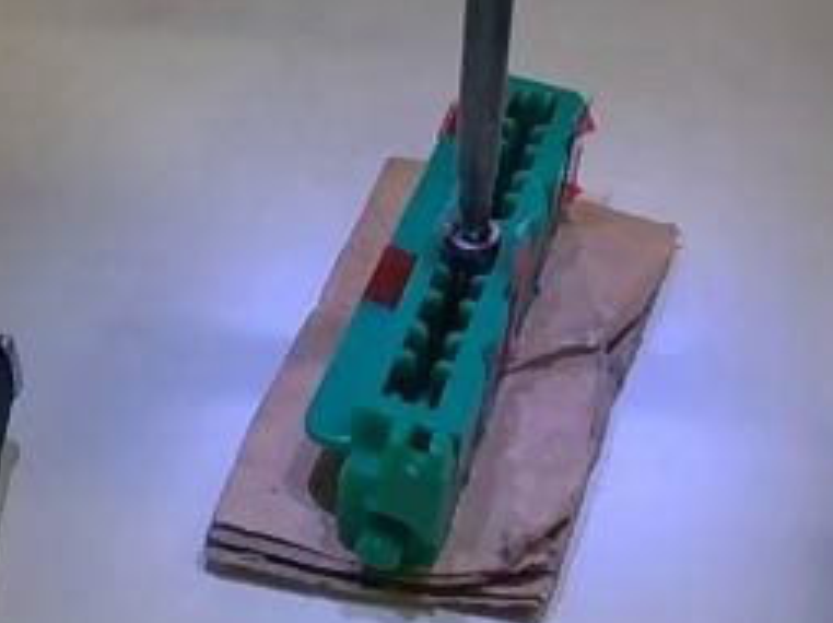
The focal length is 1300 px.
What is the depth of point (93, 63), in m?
0.16
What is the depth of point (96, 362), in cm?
12.4
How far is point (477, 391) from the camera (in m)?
0.10
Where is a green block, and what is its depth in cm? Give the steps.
Position in the image: (405, 398)
Endpoints: (368, 293), (506, 343)
Apparent span = √((506 − 368)² + (343 − 293)²) = 147 px
Real span ≈ 1.2 cm
Distance = focal length × real span ÷ apparent span = 1300 × 1.2 ÷ 147 = 10.6 cm
